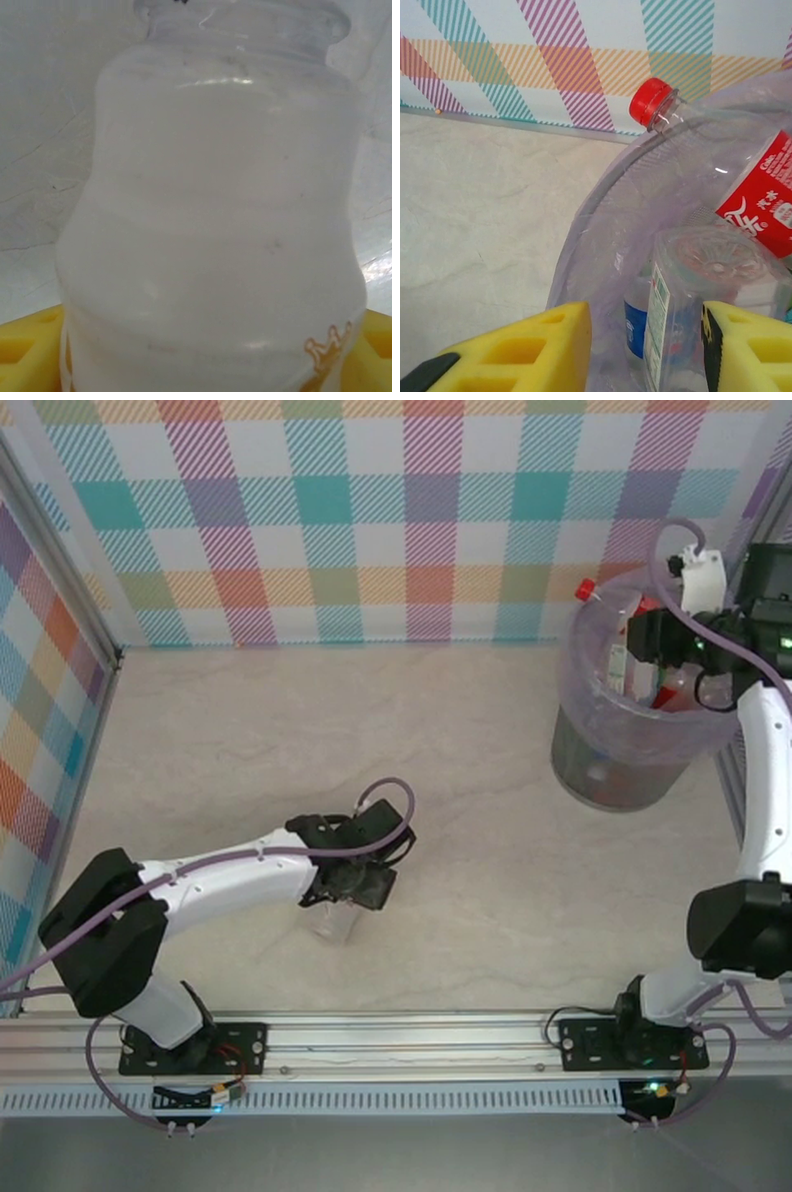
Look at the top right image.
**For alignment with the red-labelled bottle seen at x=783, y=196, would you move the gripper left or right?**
right

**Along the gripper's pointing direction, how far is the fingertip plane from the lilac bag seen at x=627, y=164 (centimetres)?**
12.3 centimetres

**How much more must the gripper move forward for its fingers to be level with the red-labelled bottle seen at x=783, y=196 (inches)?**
2.9 inches

